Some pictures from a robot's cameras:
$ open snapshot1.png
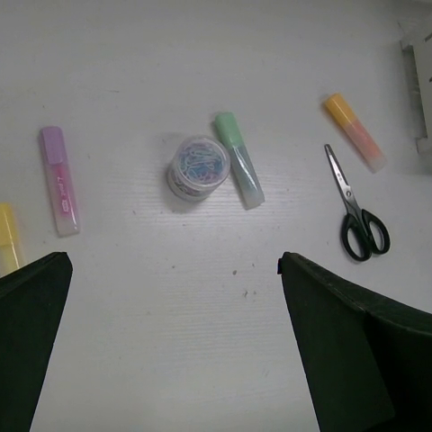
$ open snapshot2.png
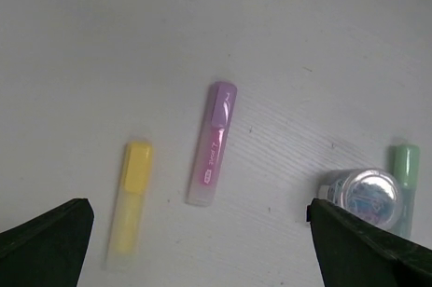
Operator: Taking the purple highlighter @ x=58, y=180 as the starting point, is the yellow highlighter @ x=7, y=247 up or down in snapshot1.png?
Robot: Down
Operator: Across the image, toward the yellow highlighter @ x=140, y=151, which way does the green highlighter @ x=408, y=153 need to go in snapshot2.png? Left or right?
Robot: Left
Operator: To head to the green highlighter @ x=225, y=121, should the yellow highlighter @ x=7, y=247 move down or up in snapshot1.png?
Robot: Up
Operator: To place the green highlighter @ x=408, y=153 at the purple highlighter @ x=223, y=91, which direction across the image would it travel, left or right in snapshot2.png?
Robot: Left
